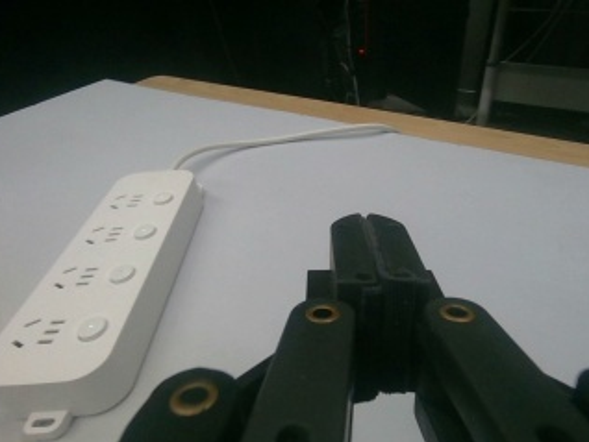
> Looking at this picture, how long is the power strip located at [62, 359]?
around 20.2 cm
> Please tell me the depth of the power strip located at [62, 359] as seen from the camera.
It's roughly 20.3 cm from the lens.
